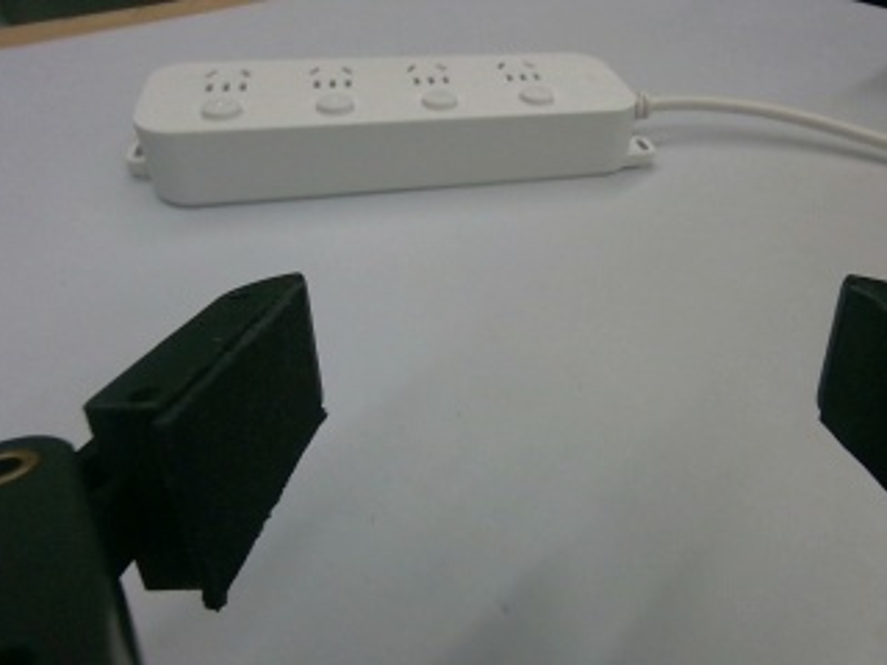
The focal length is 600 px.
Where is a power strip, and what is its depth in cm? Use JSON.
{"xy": [284, 128], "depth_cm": 22.5}
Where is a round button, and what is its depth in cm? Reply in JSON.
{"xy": [439, 101], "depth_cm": 24.7}
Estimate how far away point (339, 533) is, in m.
0.145
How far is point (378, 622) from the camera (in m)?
0.131
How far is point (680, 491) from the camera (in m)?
0.159
